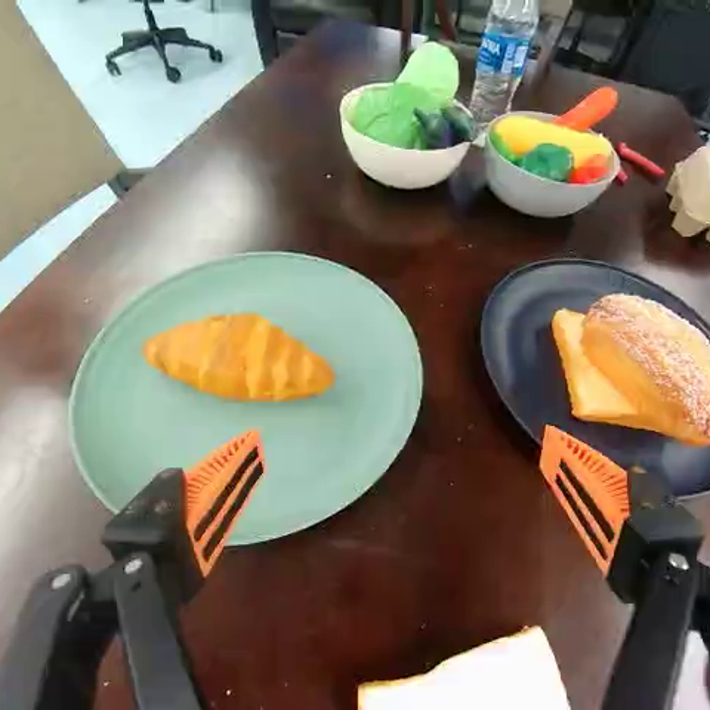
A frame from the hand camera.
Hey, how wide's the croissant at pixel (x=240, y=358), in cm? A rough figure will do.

Around 7 cm, I'd say.

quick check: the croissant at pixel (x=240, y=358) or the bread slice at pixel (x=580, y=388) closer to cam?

The croissant is closer to the camera.

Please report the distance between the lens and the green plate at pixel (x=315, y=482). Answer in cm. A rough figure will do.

Its depth is about 25 cm.

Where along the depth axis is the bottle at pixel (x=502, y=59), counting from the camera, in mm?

440 mm or so.

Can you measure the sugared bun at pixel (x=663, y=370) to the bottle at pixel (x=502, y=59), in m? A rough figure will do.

It's about 0.44 m.

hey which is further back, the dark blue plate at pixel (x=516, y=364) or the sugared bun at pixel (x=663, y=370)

I think the dark blue plate.

